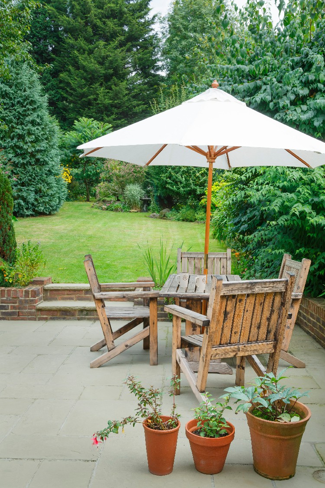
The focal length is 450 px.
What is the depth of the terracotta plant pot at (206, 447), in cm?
237.3
